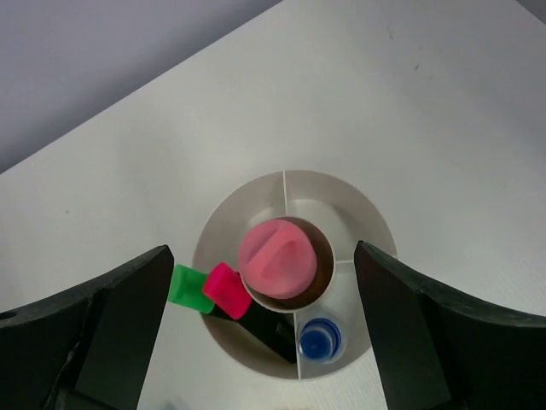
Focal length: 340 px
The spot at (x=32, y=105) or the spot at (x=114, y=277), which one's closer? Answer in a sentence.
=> The spot at (x=114, y=277) is nearer the lens.
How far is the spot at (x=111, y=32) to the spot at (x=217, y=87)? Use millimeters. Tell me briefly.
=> 128 millimetres or so.
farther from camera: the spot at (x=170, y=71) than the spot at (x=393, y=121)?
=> yep
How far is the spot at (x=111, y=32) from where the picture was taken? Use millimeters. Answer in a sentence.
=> It's roughly 371 millimetres from the lens.
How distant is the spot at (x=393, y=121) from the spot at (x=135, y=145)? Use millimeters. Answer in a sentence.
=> My estimate is 297 millimetres.
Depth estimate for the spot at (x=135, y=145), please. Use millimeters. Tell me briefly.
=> 403 millimetres or so.
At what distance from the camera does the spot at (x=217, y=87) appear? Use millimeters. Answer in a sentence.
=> The depth is 405 millimetres.
